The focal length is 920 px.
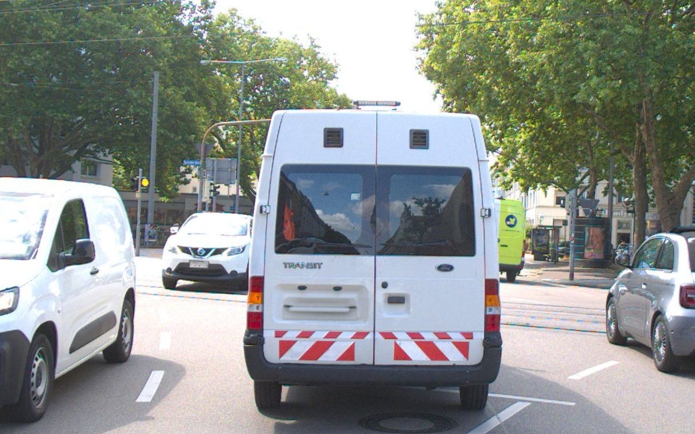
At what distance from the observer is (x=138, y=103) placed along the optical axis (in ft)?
167

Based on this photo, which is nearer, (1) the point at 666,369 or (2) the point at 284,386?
(2) the point at 284,386

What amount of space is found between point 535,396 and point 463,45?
1094 inches

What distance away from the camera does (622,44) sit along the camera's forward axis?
31338 millimetres

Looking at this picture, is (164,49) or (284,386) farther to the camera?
(164,49)

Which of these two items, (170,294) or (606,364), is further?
(170,294)

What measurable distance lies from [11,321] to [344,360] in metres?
2.42

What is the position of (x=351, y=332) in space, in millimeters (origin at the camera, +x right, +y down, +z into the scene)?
(33, 808, 6717)

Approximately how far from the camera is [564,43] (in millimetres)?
32481

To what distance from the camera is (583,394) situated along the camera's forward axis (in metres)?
8.18

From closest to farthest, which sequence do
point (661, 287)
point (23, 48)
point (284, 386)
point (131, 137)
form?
point (284, 386) < point (661, 287) < point (23, 48) < point (131, 137)

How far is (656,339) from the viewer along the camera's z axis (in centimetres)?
1033

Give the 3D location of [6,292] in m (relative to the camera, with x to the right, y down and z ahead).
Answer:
(-2.44, 0.52, 6.77)

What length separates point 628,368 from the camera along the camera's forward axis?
32.4ft

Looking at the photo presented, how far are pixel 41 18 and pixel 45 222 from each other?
1717 inches

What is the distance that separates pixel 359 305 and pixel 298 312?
45 centimetres

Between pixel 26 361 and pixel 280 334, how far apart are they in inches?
73.6

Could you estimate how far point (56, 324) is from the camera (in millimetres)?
7283

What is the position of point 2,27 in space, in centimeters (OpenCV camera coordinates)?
(-1807, -949, 4954)

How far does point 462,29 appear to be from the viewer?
116 ft

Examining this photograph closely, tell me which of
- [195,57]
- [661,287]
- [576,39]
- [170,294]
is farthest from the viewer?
[195,57]

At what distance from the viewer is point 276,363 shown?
264 inches

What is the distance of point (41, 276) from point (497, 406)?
3.59m
